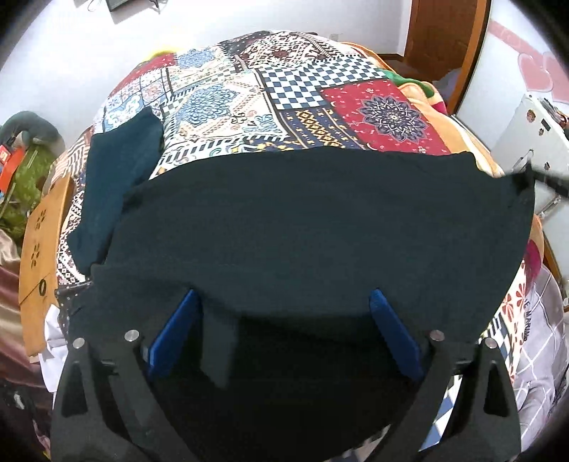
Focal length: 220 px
spatial distance the surface at (293, 66) to the surface at (343, 322)	0.441 m
the surface at (256, 289) depth value	0.120 m
camera range gap the surface at (293, 66) over the surface at (320, 260)	0.216 m
depth separation the surface at (343, 322) to the surface at (146, 87)	0.294 m
3D distance between the surface at (146, 87) and the surface at (320, 260)	0.622 m
sensor-to-surface at (196, 231) distance	0.142 m
the surface at (312, 64) depth from viewpoint	0.350 m
